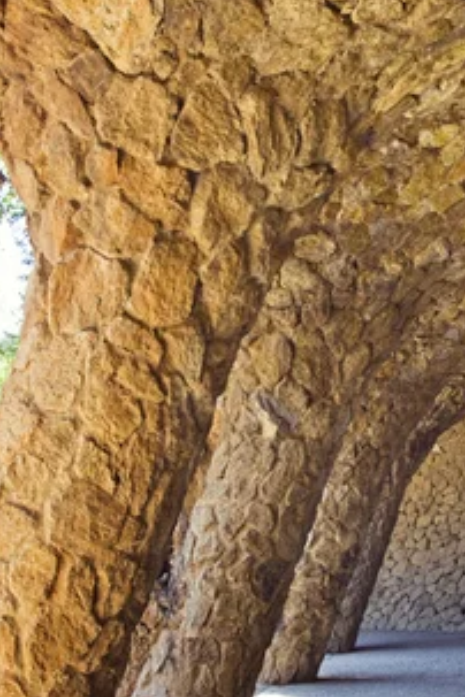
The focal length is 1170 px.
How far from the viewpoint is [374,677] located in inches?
379

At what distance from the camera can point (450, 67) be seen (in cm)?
416

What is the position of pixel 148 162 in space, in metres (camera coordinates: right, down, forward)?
(-0.25, -0.57, 3.67)

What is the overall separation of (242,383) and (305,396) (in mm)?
356

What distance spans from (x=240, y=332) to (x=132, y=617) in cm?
105

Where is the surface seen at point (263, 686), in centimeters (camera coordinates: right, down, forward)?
(23, 262, 888)

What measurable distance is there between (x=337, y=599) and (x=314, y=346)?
3.71m

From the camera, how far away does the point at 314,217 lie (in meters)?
4.47

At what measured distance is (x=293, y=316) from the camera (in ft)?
20.3

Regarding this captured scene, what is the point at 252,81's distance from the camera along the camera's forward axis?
3771mm

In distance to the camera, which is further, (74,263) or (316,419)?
(316,419)

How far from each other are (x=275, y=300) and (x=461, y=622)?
32.3 feet

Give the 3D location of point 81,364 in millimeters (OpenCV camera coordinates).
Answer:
(-468, 53, 3691)

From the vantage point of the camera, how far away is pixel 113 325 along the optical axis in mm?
3701

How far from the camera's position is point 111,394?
3.69m

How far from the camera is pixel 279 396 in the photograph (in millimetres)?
6474

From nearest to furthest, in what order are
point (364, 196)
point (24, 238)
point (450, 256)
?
1. point (364, 196)
2. point (450, 256)
3. point (24, 238)

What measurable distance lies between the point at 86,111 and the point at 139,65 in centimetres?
23

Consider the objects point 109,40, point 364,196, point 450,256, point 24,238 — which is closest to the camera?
point 109,40

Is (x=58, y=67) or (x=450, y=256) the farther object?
(x=450, y=256)

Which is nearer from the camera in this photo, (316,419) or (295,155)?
(295,155)

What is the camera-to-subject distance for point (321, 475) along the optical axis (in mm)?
6719

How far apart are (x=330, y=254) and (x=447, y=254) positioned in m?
0.89
